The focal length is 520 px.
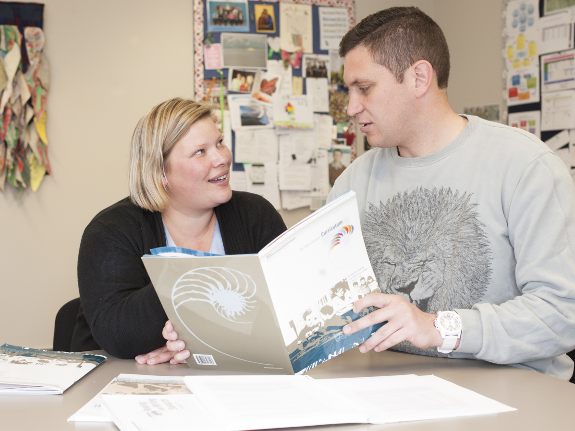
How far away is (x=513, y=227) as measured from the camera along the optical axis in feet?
3.62

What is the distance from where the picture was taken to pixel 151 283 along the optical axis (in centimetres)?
120

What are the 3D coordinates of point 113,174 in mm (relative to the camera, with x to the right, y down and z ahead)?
(-1062, -248, 3174)

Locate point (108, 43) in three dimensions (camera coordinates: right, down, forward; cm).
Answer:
(-107, -103, 312)

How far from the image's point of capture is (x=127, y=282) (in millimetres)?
1215

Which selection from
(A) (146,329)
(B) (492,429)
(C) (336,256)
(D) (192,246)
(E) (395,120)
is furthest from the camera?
(D) (192,246)

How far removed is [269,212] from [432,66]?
26.0 inches

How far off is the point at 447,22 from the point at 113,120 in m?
2.30

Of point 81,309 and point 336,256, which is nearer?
point 336,256

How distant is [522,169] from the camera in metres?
1.10

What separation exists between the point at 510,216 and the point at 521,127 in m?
2.10

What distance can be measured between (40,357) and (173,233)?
54cm

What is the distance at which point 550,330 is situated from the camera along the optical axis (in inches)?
38.5

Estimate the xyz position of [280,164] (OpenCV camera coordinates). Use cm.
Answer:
(-4, -33, 343)

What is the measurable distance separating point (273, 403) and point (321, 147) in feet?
9.40

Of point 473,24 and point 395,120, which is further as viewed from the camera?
point 473,24

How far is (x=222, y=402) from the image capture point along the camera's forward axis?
0.76 metres

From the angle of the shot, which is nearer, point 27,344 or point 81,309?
point 81,309

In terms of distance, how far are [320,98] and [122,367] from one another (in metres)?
2.74

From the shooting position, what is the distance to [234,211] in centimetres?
160

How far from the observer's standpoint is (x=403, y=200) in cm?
129

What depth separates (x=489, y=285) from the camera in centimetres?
115

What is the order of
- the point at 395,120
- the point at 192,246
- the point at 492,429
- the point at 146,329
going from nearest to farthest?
1. the point at 492,429
2. the point at 146,329
3. the point at 395,120
4. the point at 192,246
